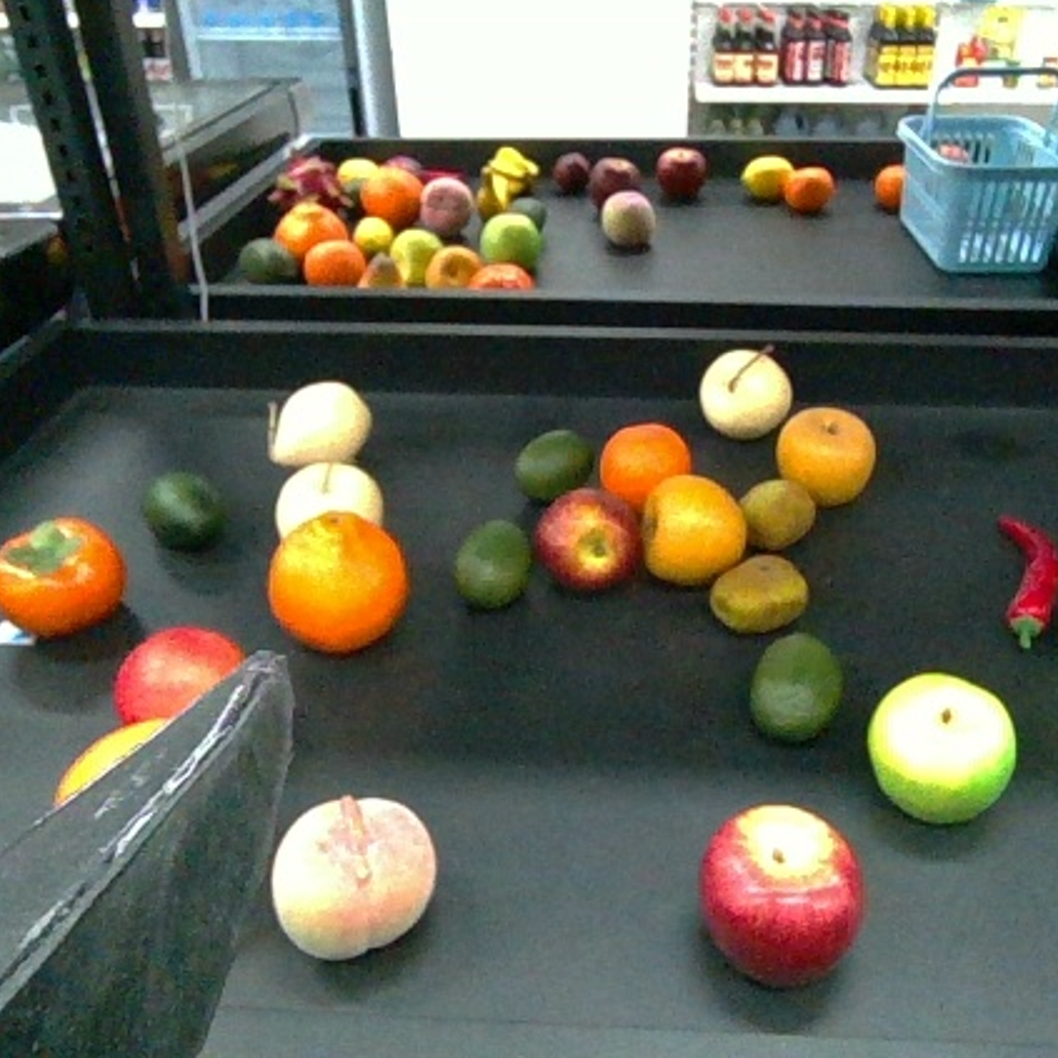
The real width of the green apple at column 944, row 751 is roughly 82 millimetres.
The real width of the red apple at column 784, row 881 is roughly 80 millimetres.
